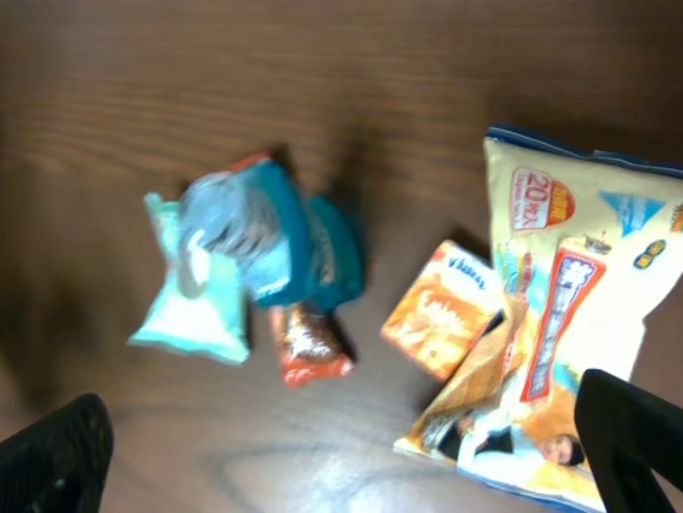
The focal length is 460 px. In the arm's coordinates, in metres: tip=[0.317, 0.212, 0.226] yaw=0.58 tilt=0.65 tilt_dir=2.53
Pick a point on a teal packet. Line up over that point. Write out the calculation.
Teal packet: at (195, 319)
Where the gripper would land: (420, 363)
Offset right in the image ~ -0.154 m
Offset up in the image ~ 0.027 m
Image right, in the arm's axes = (cos(yaw), sin(yaw)) = (cos(0.58), sin(0.58)) = (0.836, 0.548)
Image up, in the arm's axes = (-sin(yaw), cos(yaw)) = (-0.548, 0.836)
Move = offset right * image right + offset up * image up = -0.154 * (0.836, 0.548) + 0.027 * (-0.548, 0.836) = (-0.144, -0.062) m
Goal = tip + move = (0.317, 0.212) + (-0.144, -0.062) = (0.173, 0.150) m
Distance to move = sqrt((-0.144)**2 + (-0.062)**2) = 0.157 m
Lined up before moving (within 0.02 m)? 0.157 >= 0.02, so no
